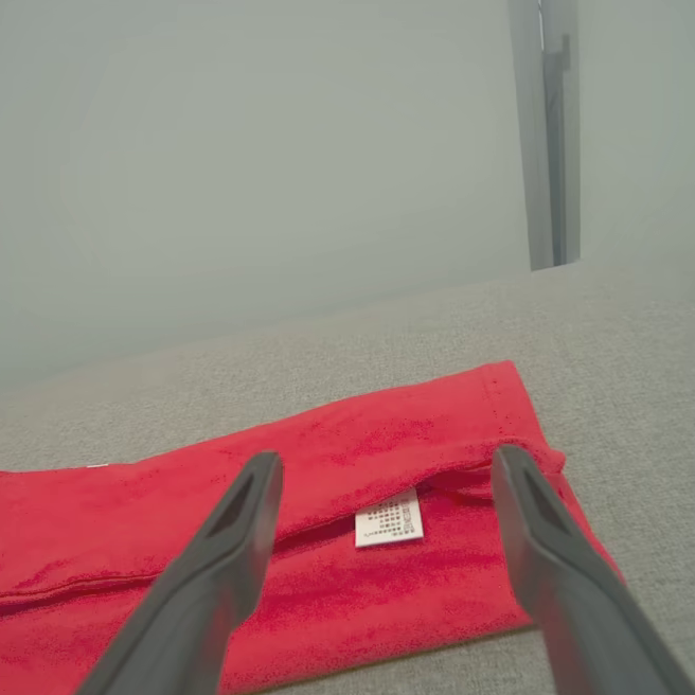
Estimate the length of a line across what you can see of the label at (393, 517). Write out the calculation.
Actual size ≈ 2.5 cm
Endpoints: (355, 524), (419, 513)
Size in pixels = √((419 − 355)² + (524 − 513)²) = 65 px
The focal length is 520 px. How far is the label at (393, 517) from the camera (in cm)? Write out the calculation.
Distance from the camera = focal length × actual size ÷ size in pixels = 520 × 2.5 ÷ 65 = 20.0 cm
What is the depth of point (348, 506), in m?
0.202
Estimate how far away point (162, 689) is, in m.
0.059
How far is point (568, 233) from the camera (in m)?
0.679
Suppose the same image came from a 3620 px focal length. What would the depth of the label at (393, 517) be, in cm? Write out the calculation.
Distance from the camera = focal length × actual size ÷ size in pixels = 3620 × 2.5 ÷ 65 = 139.2 cm
